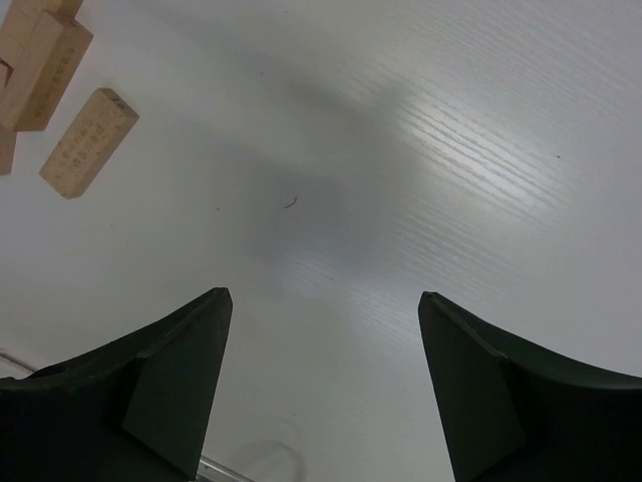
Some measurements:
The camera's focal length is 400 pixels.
[request] Report the depth value at the spot at pixel x=468, y=463. Roughly is fine.
[reply] 99 millimetres
[request] Camera distance of the spot at pixel x=281, y=335? Roughly is fine.
[reply] 287 millimetres
[request] Estimate how far from the lens the spot at pixel x=573, y=347 is. Roughly is fine.
[reply] 262 millimetres
[request] Depth reading at the spot at pixel x=139, y=191? Roughly is fine.
[reply] 266 millimetres
[request] Along the viewing direction, how far away is the spot at pixel x=25, y=350? Roughly is fine.
[reply] 321 millimetres
